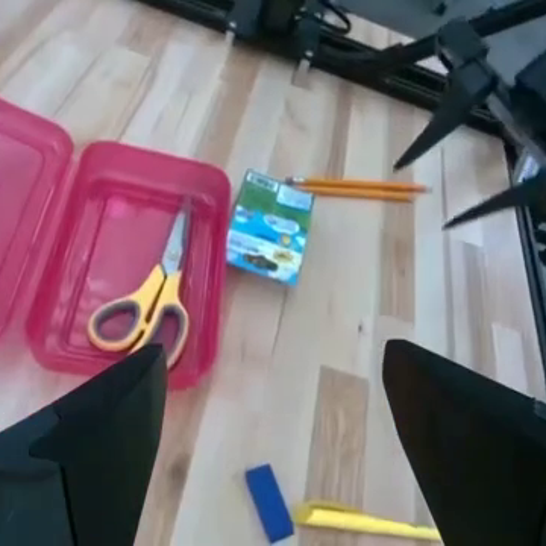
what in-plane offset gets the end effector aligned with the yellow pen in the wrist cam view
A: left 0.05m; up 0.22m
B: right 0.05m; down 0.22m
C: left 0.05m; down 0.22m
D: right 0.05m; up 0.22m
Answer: B
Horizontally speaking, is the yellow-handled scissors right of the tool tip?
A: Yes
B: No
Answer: B
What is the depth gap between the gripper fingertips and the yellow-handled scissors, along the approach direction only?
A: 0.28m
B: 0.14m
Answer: A
